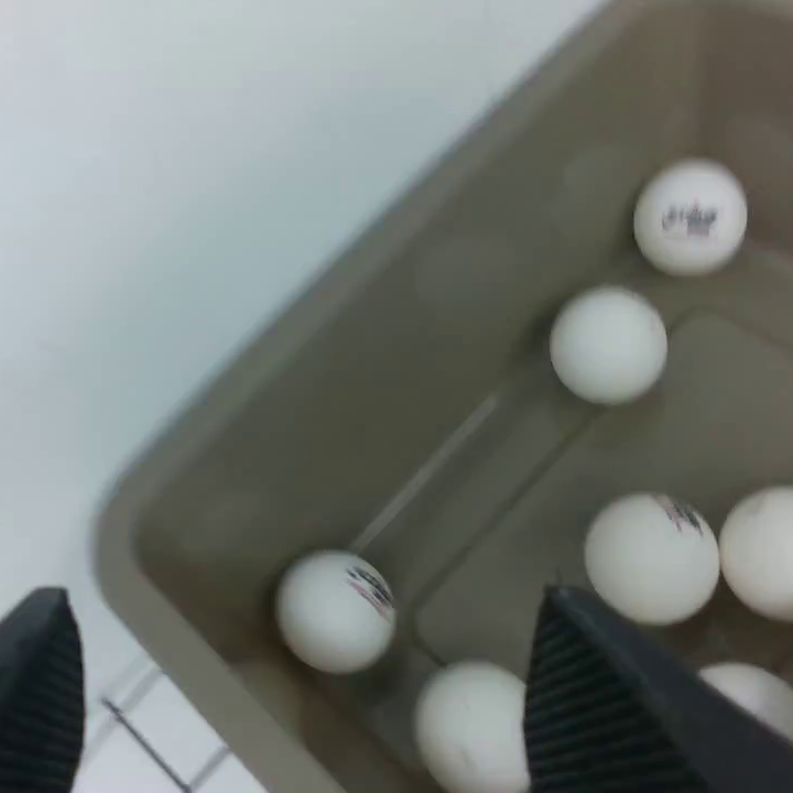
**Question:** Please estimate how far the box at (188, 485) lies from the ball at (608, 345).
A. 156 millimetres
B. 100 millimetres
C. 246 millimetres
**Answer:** A

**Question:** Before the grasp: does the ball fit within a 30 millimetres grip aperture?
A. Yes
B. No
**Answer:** B

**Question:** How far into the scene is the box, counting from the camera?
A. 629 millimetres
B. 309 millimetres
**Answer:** B

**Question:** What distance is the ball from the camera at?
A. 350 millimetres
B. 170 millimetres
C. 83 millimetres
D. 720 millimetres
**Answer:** A

